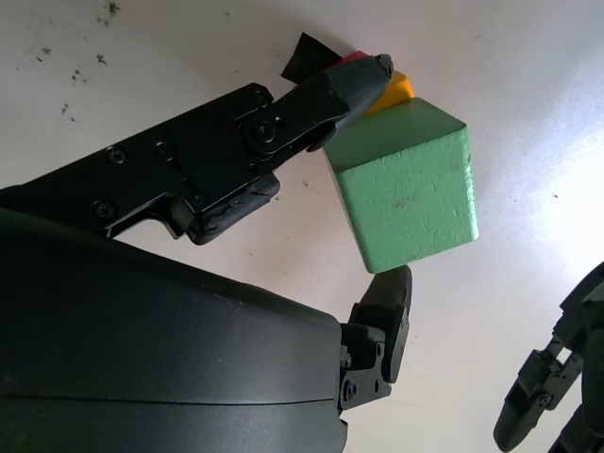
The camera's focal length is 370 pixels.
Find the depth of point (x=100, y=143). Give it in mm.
roughly 248 mm
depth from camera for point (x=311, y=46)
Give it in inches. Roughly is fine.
roughly 9 in
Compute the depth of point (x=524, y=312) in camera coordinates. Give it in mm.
roughly 395 mm
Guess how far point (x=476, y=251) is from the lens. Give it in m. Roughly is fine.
roughly 0.34 m
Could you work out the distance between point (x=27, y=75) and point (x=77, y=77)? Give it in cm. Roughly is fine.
roughly 3 cm
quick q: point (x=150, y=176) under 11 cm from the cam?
yes
